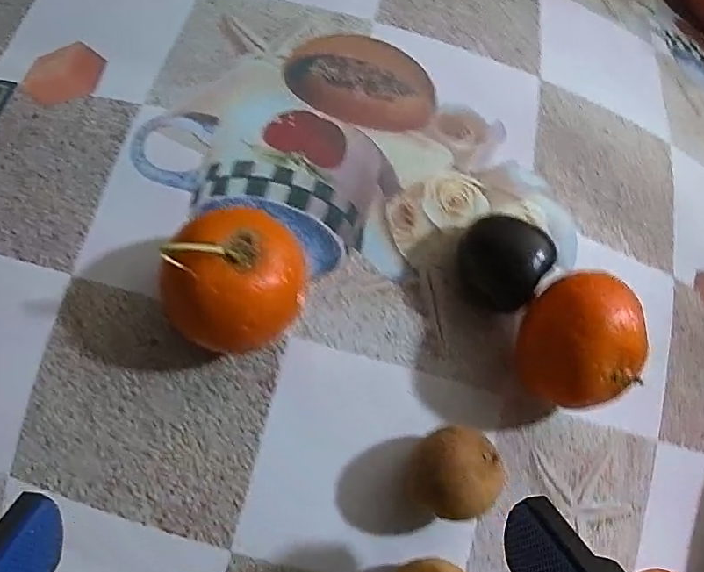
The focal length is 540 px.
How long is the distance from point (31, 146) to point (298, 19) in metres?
0.104

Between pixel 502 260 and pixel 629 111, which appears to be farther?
pixel 629 111

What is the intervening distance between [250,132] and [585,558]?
0.484ft

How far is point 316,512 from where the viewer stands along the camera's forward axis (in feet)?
0.445

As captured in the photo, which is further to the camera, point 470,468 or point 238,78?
point 238,78

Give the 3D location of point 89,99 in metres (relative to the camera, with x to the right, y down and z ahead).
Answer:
(-0.085, -0.065, 0.158)

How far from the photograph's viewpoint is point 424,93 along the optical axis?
0.181 m

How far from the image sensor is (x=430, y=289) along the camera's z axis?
0.161 m

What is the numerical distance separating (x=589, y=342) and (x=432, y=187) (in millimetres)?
71

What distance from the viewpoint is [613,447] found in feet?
0.520

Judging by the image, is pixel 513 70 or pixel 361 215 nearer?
pixel 361 215

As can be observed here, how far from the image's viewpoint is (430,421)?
0.149 meters

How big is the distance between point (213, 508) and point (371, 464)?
4.5 cm

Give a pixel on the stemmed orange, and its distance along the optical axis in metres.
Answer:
[233, 279], 0.119 metres

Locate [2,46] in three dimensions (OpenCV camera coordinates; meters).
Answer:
(-0.128, -0.096, 0.159)

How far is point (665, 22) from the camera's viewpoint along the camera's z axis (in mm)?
235

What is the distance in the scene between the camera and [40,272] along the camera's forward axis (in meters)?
0.140

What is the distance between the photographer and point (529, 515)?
10.1cm
